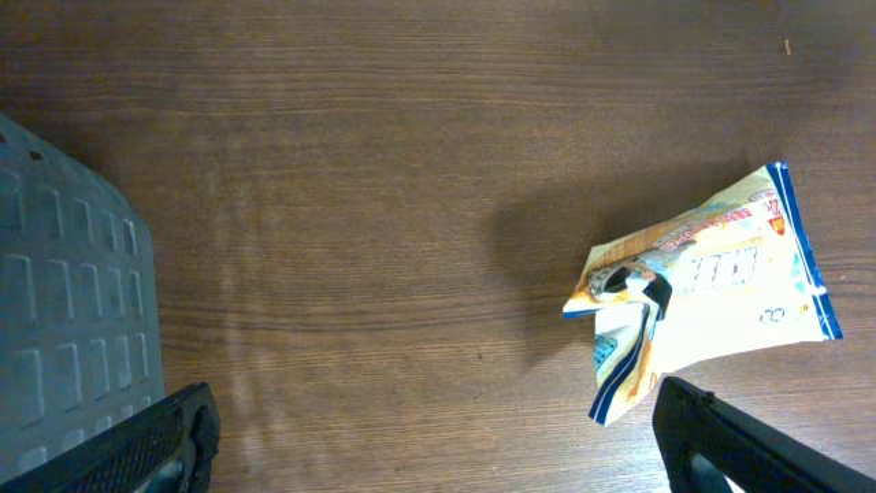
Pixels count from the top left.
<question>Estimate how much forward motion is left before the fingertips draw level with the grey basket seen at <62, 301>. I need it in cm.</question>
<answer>10.3cm</answer>
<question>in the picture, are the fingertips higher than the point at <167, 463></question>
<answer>yes</answer>
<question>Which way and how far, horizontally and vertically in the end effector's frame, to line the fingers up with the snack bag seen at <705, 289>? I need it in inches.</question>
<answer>right 7.0in / down 3.3in</answer>
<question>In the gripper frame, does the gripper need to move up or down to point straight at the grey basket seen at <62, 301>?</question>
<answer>down</answer>
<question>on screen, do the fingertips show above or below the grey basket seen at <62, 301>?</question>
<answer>below</answer>
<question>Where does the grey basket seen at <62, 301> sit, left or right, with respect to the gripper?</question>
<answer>left</answer>
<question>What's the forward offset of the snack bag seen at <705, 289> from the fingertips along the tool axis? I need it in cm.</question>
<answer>18.4cm</answer>
